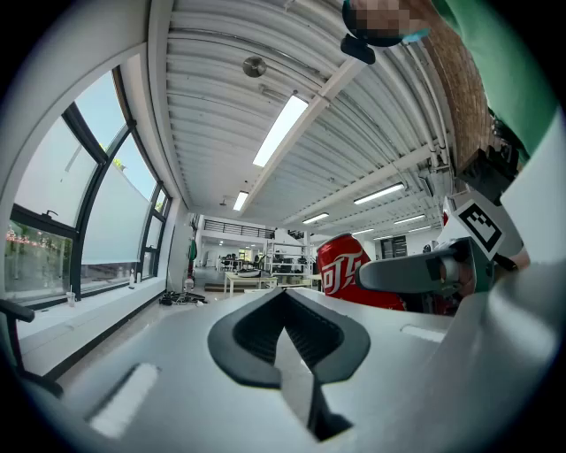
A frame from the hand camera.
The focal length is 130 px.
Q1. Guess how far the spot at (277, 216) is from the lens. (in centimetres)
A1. Around 531 centimeters.

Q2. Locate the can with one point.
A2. (340, 270)

